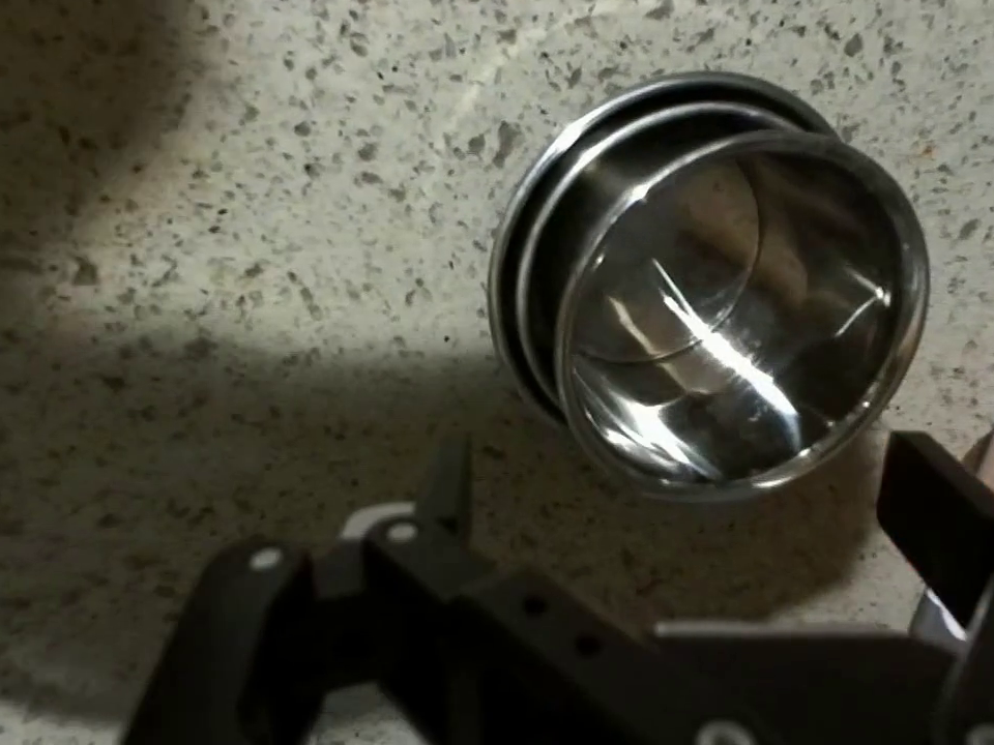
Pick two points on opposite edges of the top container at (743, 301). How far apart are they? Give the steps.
Real span ≈ 12.3 cm
Edge pixels: (549, 153), (868, 426)
Span in pixels = √((868 - 549)² + (426 - 153)²) = 420 px
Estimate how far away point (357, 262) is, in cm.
25.2
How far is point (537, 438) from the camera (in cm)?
29.7
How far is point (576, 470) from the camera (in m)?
0.308
